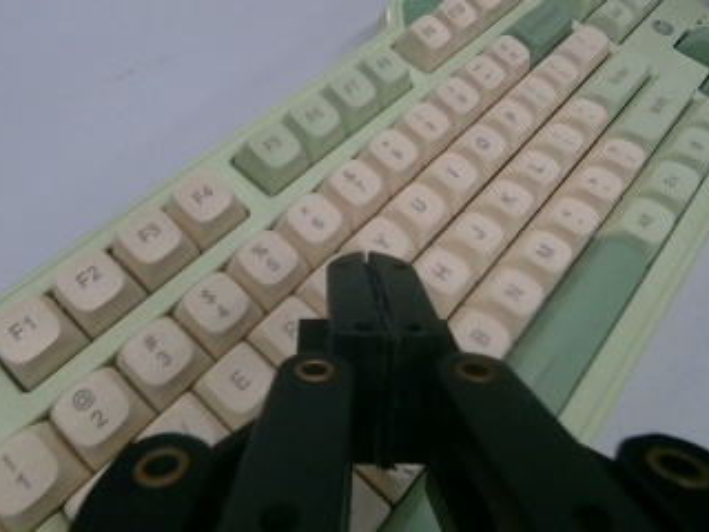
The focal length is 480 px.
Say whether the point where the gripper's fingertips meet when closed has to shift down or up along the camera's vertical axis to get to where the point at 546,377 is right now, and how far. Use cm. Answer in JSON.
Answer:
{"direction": "down", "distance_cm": 2.2}

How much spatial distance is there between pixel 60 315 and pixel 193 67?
149 millimetres

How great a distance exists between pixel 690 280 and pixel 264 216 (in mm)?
159

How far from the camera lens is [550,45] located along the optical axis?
205 millimetres

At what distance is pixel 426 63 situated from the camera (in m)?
0.189

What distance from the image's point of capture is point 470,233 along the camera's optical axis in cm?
15.1

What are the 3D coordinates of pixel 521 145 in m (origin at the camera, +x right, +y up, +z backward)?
(0.060, 0.044, -0.181)

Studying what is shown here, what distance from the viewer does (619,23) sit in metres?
0.219

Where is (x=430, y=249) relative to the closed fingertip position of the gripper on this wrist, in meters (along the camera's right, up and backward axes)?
(0.023, 0.013, -0.035)

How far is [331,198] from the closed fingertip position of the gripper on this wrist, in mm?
45

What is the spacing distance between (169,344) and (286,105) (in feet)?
0.314

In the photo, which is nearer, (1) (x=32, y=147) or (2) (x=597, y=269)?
(2) (x=597, y=269)

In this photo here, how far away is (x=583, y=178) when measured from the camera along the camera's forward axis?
16.9 cm

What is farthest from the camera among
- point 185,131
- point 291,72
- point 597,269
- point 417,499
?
point 291,72

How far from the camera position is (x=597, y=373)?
13.9cm

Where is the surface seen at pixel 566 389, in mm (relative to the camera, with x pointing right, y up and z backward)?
(56, -33, -132)

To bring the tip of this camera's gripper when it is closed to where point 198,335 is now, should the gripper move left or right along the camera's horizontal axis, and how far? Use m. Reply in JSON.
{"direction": "left", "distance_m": 0.041}

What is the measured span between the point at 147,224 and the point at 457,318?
0.295 feet

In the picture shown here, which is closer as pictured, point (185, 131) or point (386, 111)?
point (386, 111)

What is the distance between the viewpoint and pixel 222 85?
21.5 centimetres

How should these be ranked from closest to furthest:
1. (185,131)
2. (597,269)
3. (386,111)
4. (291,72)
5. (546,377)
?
(546,377) → (597,269) → (386,111) → (185,131) → (291,72)

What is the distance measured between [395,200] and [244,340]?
64mm

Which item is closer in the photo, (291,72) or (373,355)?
(373,355)

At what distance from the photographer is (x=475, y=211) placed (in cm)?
15.9

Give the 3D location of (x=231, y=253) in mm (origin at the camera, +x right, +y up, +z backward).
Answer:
(-36, 4, -138)

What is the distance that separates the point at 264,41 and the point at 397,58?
9.0 cm

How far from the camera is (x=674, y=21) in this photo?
0.236m
